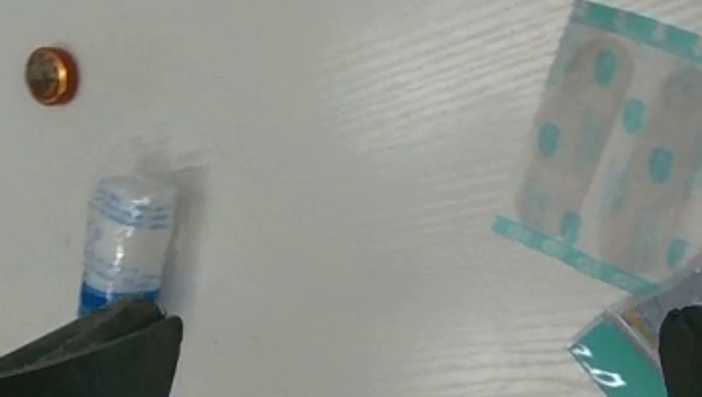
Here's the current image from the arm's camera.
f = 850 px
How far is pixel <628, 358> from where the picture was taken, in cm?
Depth: 28.7 centimetres.
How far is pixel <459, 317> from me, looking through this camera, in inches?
12.5 inches or so.
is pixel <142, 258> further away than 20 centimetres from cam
yes
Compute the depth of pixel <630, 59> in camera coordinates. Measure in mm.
It's roughly 275 millimetres from the lens.
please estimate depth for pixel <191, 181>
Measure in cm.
Somewhere near 36.7 centimetres.
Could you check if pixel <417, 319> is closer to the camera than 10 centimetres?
no
